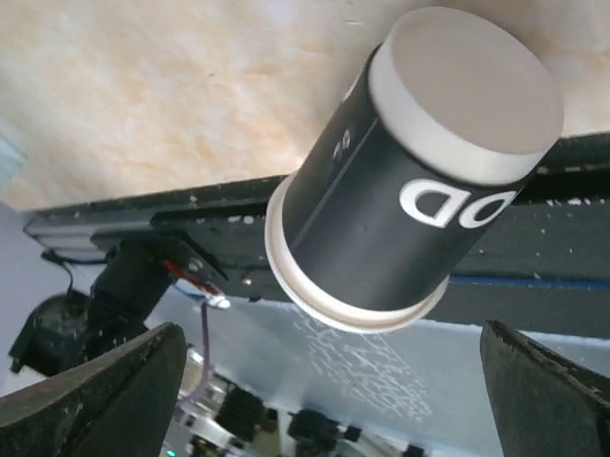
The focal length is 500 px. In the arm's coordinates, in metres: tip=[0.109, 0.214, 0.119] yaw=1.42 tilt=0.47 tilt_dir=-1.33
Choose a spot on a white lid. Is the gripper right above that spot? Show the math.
White lid: pixel (462, 86)
Spot straight below the gripper: (379, 234)
Error right in the image ~ 0.010 m
Error up in the image ~ 0.040 m
Image right, in the arm's axes = (cos(yaw), sin(yaw)) = (cos(1.42), sin(1.42)) = (0.150, 0.989)
Image up, in the arm's axes = (-sin(yaw), cos(yaw)) = (-0.989, 0.150)
Move = error right * image right + error up * image up = 0.010 * (0.150, 0.989) + 0.040 * (-0.989, 0.150) = (-0.038, 0.016) m
Goal = tip + move = (0.109, 0.214) + (-0.038, 0.016) = (0.071, 0.230) m
Length of the move = sqrt((-0.038)**2 + 0.016**2) = 0.041 m
Lined up (within 0.02 m)? 0.041 >= 0.02, so no
